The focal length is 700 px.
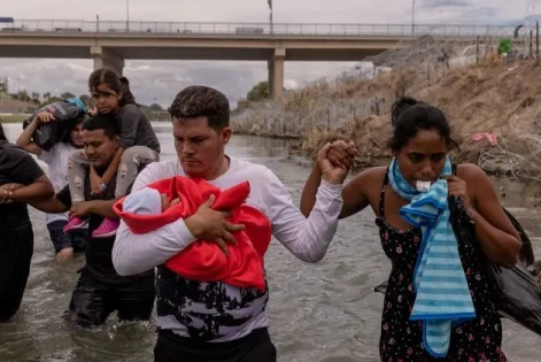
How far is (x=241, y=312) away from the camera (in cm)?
297

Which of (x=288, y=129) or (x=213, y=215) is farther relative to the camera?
(x=288, y=129)

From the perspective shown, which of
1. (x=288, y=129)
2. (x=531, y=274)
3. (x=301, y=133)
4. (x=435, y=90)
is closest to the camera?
(x=531, y=274)

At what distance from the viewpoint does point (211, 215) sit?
279 centimetres

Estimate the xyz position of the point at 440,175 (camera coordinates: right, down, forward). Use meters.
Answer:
(0.75, -0.03, 3.10)

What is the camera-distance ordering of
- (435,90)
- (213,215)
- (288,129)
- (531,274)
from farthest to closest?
1. (288,129)
2. (435,90)
3. (531,274)
4. (213,215)

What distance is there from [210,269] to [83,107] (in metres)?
5.36

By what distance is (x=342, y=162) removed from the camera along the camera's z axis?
10.2ft

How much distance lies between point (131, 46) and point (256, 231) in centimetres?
7094

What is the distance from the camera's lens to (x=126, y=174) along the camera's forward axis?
5064 millimetres

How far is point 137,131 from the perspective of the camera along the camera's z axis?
557cm

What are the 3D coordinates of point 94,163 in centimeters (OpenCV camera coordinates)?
(-131, -13, 520)

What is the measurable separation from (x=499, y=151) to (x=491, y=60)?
11933 mm

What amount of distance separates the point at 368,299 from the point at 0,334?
3.93 m

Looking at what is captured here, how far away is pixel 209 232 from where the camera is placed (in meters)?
2.78

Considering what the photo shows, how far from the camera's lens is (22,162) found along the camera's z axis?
5.25 metres

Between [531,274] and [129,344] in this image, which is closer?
[531,274]

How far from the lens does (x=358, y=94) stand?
44.3 metres

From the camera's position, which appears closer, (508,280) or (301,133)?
(508,280)

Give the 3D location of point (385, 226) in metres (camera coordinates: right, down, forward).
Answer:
(0.53, 0.21, 3.25)

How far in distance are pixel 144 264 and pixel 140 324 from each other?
3098 mm

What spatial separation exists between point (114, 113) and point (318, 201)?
2.89m

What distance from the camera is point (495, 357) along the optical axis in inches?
124
